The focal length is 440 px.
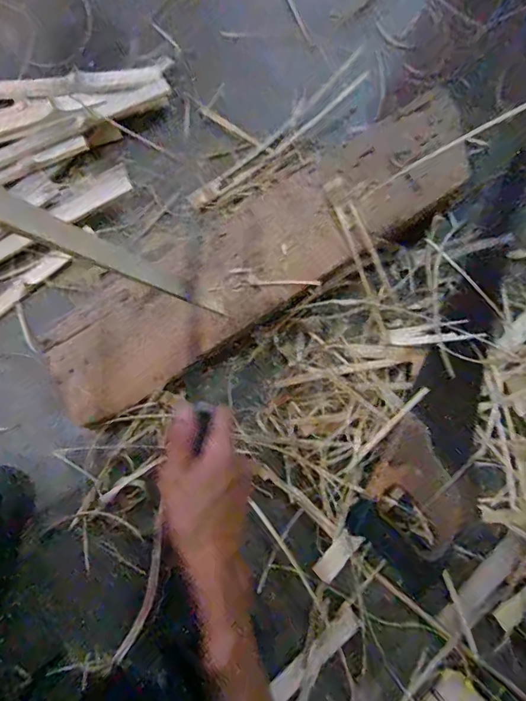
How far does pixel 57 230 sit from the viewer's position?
51.6 centimetres

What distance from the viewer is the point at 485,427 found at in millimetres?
479

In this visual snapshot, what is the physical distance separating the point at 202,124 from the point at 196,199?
0.101 metres

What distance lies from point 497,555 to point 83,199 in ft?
1.997

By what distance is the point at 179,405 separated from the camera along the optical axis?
19.36 inches

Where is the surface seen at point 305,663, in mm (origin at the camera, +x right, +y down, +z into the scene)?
(44, 322, 453)

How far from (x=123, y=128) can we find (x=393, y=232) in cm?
35.2

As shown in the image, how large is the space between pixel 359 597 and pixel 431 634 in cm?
8.3

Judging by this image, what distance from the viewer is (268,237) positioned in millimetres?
489

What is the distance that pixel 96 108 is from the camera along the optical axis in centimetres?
53.2

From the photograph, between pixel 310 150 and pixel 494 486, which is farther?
pixel 310 150

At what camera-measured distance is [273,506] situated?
0.481 metres

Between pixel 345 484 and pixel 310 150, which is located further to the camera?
pixel 310 150

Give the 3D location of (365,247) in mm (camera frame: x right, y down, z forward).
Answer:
(113, -115, 488)

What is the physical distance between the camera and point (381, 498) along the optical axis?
46.8cm

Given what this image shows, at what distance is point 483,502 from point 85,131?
0.616 m

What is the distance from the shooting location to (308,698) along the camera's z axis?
448 millimetres

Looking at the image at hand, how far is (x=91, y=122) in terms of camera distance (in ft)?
1.731

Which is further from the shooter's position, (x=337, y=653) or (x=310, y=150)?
(x=310, y=150)

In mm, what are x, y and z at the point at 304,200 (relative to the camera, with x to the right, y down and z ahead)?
(47, -168, 493)

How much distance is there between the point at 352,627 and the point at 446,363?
0.293 metres
